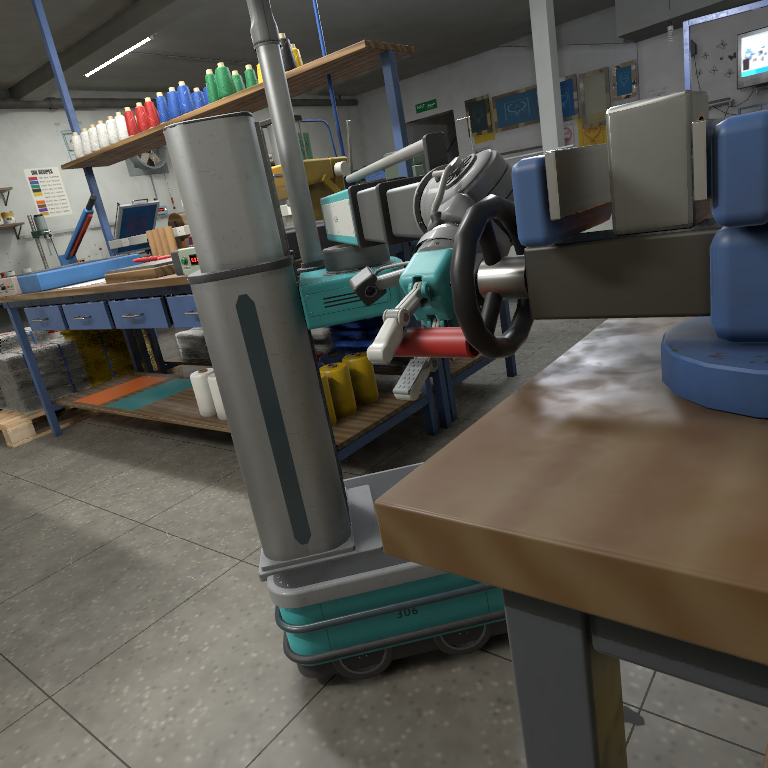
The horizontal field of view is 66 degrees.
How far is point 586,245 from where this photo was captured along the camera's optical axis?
353mm

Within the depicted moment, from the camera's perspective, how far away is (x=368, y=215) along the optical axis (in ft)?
2.852

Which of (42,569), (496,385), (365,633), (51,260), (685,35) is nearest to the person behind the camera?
(365,633)

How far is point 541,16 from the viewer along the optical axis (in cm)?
604.9

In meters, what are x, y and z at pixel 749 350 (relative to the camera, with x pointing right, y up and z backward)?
(0.190, 0.017, -0.309)

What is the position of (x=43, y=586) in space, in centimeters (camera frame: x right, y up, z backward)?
(-111.2, -66.1, -194.3)

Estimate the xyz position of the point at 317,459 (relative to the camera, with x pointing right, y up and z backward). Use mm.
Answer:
(-140, -158, -1249)

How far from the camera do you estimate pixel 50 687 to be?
1.476 m

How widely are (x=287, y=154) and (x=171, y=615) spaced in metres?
1.270

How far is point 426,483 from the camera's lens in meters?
0.287

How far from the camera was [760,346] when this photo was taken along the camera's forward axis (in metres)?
0.312

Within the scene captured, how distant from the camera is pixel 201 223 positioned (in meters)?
1.115

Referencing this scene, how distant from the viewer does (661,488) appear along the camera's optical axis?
245 millimetres

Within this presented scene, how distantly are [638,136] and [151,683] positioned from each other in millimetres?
1558

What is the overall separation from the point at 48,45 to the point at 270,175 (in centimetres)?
325.0

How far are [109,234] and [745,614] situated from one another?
13.645ft

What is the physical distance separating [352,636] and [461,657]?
0.842 feet

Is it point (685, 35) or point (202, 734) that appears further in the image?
point (685, 35)

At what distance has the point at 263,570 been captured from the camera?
1.293 m

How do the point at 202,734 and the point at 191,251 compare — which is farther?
the point at 191,251

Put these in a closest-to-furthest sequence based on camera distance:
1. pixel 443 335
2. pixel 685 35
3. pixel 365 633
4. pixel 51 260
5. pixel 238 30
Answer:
pixel 443 335
pixel 365 633
pixel 685 35
pixel 238 30
pixel 51 260

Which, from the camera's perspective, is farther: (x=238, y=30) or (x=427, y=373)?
(x=238, y=30)

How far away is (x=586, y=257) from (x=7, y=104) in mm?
7305
